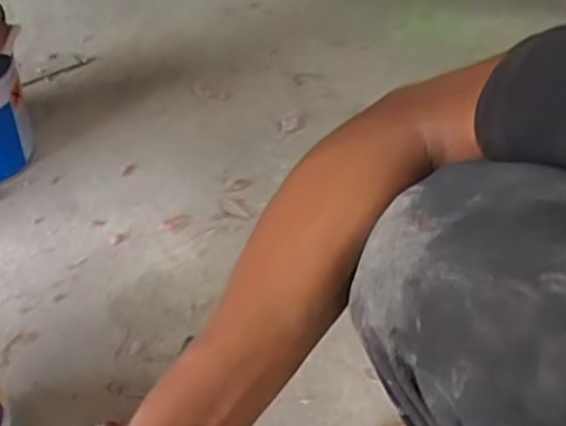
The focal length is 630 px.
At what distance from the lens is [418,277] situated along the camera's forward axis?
9.86 inches

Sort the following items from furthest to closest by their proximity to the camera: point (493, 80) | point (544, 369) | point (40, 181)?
point (40, 181)
point (493, 80)
point (544, 369)

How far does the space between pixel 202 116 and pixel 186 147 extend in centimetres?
7.8

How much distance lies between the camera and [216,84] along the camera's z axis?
1051 millimetres

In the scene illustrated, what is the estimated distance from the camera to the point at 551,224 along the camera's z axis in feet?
0.812

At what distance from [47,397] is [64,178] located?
0.345 metres

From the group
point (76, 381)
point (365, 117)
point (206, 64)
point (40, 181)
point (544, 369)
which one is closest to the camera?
point (544, 369)

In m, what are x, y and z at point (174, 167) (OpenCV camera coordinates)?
(-0.161, -0.066, 0.921)

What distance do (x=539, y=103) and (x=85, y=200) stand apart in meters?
0.685

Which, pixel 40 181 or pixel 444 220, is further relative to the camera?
pixel 40 181

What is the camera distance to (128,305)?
73.3cm

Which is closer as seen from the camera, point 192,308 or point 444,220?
point 444,220

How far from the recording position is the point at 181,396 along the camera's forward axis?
25.6 cm

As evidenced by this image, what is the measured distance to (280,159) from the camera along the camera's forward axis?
94.2 centimetres

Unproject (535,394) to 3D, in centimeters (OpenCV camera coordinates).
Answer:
(9.3, 6.8, 24.5)

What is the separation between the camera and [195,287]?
30.26 inches

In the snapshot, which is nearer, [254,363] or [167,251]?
[254,363]

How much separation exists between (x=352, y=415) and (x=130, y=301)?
0.942 feet

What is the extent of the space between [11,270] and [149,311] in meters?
0.186

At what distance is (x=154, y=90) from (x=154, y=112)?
0.060m

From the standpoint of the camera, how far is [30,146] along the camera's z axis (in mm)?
866

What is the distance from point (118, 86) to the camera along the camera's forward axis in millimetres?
1035

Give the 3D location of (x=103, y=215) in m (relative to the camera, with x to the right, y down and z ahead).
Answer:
(-0.243, 0.003, 0.832)
